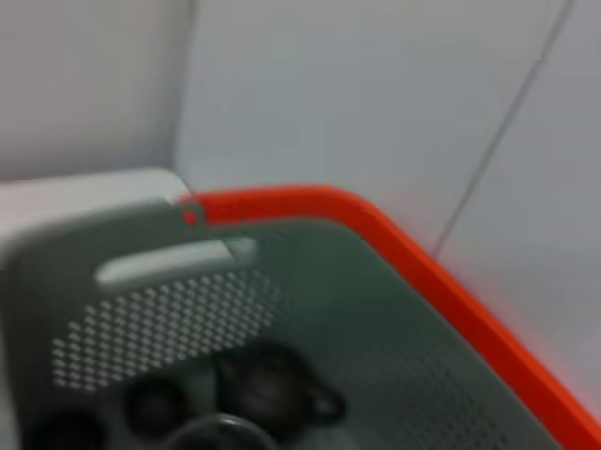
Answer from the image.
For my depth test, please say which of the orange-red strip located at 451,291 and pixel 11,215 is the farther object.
Pixel 11,215

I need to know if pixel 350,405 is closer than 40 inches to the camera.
Yes

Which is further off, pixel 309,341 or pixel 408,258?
Pixel 309,341

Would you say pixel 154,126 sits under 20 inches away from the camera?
No

